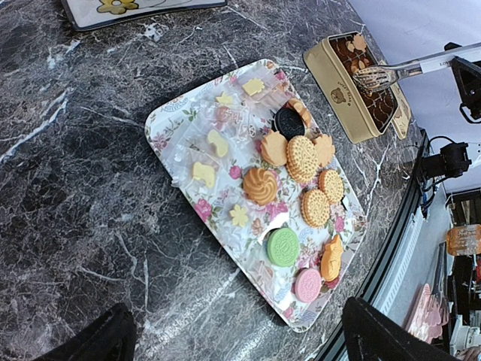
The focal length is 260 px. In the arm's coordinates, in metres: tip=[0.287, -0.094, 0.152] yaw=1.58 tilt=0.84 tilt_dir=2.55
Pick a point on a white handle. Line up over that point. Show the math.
White handle: at (443, 61)
Where the gripper would land: (153, 277)
Error right in the picture ≈ 0.297 m
Error up in the picture ≈ 0.245 m
Picture right, in the arm's axes = (cos(yaw), sin(yaw)) = (cos(1.58), sin(1.58)) = (-0.009, 1.000)
Picture up, in the arm's axes = (-sin(yaw), cos(yaw)) = (-1.000, -0.009)
Move = error right * picture right + error up * picture up = 0.297 * (-0.009, 1.000) + 0.245 * (-1.000, -0.009) = (-0.248, 0.295) m
Target = tip + move = (0.287, -0.094) + (-0.248, 0.295) = (0.039, 0.201) m
Length of the move = sqrt((-0.248)^2 + 0.295^2) = 0.385 m
Already lined up (within 0.02 m)? 0.385 >= 0.02, so no
